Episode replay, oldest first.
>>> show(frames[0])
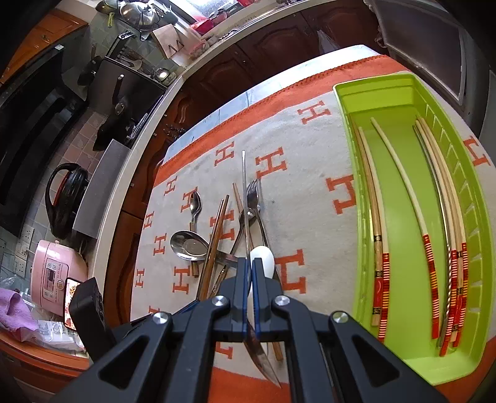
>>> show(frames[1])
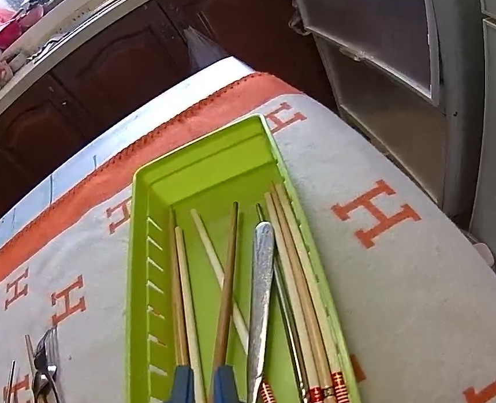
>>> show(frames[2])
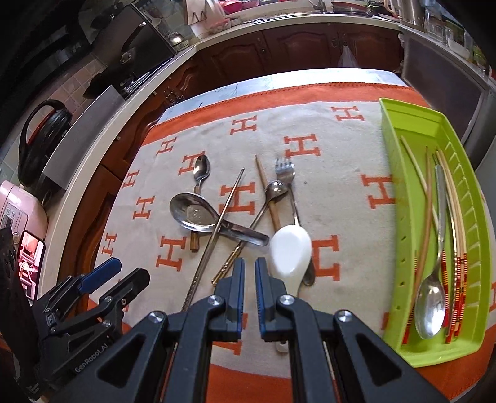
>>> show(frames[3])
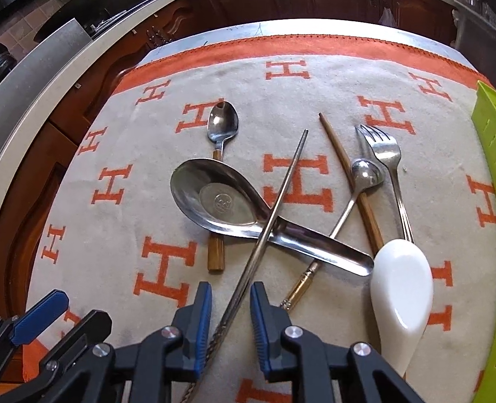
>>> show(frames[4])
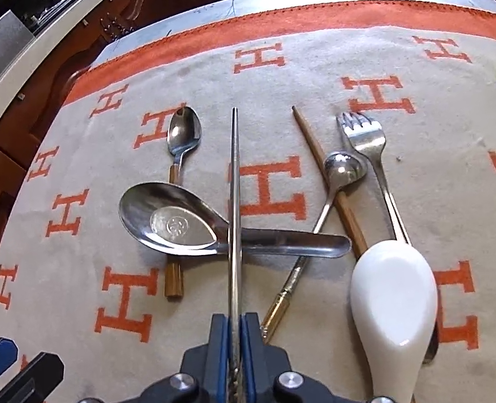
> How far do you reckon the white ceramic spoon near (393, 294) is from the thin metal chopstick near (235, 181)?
Approximately 0.106 meters.
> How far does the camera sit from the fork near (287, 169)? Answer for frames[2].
Approximately 0.202 meters.
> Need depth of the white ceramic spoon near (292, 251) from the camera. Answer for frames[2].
Approximately 0.157 meters.
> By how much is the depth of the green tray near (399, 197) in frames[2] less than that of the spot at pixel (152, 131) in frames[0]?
0.459 meters.
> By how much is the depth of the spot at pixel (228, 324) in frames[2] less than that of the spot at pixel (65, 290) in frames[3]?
0.084 meters.
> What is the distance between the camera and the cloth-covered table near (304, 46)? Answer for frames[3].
Approximately 0.240 meters.
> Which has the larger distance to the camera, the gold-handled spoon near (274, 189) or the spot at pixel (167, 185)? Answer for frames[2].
The spot at pixel (167, 185).
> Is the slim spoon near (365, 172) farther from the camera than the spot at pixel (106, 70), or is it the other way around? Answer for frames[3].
The spot at pixel (106, 70).
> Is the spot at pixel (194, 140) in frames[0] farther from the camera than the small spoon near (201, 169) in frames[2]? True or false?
True.
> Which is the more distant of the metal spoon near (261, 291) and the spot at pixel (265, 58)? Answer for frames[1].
The spot at pixel (265, 58).
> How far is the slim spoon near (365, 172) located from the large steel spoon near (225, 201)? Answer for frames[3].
Approximately 0.093 meters.
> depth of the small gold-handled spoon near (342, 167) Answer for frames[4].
Approximately 0.162 meters.
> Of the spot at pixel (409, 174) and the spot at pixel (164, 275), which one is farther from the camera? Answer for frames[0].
The spot at pixel (164, 275).
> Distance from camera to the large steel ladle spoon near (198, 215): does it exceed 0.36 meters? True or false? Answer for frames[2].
False.
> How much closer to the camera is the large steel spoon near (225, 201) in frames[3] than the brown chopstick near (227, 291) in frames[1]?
0.083 meters.
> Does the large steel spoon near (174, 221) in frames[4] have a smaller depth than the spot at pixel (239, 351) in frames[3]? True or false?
False.
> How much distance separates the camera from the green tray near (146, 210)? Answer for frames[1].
Approximately 0.271 meters.
